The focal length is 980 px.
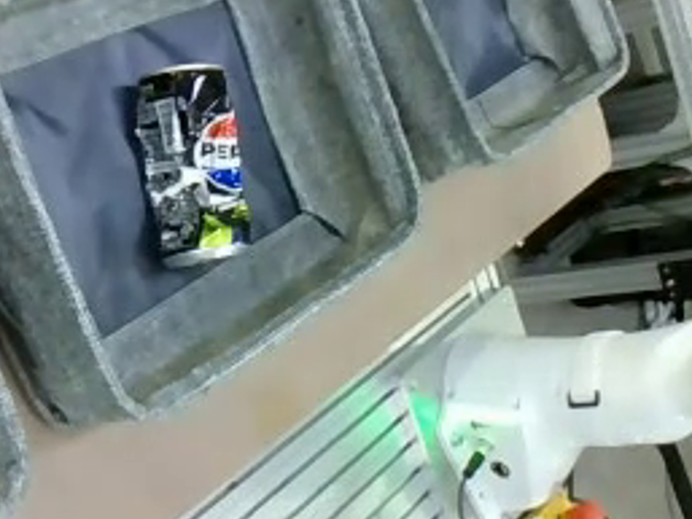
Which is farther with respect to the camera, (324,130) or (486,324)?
(486,324)

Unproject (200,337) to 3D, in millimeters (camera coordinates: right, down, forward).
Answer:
(-87, 46, 576)

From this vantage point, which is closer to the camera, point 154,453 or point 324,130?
point 154,453

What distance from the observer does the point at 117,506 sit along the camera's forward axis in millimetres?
528

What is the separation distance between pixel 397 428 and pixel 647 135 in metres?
1.255

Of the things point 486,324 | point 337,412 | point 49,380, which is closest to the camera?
point 49,380

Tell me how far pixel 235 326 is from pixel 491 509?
532 mm

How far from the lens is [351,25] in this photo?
625 millimetres

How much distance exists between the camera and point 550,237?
245.2 centimetres

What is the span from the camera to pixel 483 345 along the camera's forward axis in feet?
3.330

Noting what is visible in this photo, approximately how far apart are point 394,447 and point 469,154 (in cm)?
34.9

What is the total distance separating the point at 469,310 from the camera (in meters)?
1.066

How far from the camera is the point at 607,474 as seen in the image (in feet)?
9.370

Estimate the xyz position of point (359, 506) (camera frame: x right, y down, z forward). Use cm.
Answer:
(1.4, 23.3, 90.0)

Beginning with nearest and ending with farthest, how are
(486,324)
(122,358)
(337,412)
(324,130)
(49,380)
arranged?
1. (49,380)
2. (122,358)
3. (324,130)
4. (337,412)
5. (486,324)

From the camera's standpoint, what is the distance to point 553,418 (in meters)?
0.930

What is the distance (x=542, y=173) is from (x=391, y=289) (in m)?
0.279

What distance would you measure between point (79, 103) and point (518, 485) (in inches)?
25.70

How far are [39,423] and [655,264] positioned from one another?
5.814 ft

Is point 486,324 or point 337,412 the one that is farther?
point 486,324

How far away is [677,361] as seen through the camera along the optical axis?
868 mm

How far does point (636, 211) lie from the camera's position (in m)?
2.515

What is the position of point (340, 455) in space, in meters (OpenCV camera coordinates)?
(-0.004, 0.181, 0.889)
